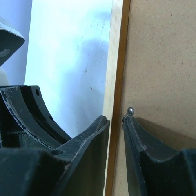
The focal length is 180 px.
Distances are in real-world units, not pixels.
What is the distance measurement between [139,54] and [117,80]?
3.0cm

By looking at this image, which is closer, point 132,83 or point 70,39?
point 132,83

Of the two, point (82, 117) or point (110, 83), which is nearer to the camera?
point (110, 83)

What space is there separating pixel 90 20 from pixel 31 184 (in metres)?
0.22

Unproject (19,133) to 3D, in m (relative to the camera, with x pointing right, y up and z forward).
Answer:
(-0.068, -0.031, 0.164)

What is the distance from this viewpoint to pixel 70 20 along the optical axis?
0.27m

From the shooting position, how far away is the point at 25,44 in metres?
0.49

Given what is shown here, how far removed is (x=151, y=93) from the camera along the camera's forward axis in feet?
0.44

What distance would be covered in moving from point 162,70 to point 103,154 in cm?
7.4

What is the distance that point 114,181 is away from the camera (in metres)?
0.17

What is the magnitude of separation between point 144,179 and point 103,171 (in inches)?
2.65

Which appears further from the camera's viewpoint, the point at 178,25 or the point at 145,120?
the point at 145,120

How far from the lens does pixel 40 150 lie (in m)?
0.04

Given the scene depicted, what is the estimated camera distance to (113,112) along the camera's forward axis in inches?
6.38

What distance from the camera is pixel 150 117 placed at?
135 mm

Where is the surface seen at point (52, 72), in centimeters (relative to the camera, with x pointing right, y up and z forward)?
(-7.9, 4.5, 32.6)

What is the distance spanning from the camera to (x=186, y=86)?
110 millimetres

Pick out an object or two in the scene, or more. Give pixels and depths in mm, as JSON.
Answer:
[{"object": "rail", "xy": [115, 61], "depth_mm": 157}]
